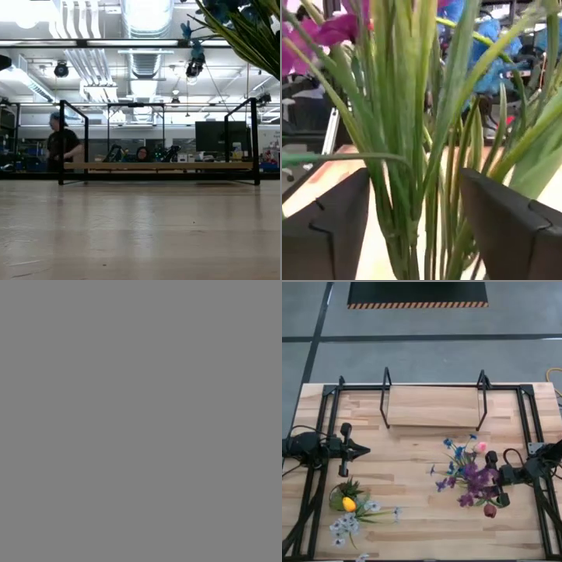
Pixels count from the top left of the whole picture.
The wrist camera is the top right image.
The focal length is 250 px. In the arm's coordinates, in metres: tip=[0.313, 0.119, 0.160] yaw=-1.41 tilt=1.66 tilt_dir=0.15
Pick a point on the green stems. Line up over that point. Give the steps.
Green stems: pixel (410, 179)
Where the gripper would land: (421, 180)
Offset right in the image ≈ -0.005 m
Offset up in the image ≈ 0.001 m
Image right, in the arm's axes = (cos(yaw), sin(yaw)) = (cos(-1.41), sin(-1.41)) = (0.160, -0.987)
Image up, in the arm's axes = (-sin(yaw), cos(yaw)) = (0.987, 0.160)
Move = offset right × image right + offset up × image up = -0.005 × (0.160, -0.987) + 0.001 × (0.987, 0.160) = (0.000, 0.005) m
New position = tip + move = (0.313, 0.119) + (0.000, 0.005) = (0.313, 0.124) m
Distance to move = √(0.000² + 0.005²) = 0.005 m
Lined up already (within 0.02 m)? 0.005 < 0.02, so yes
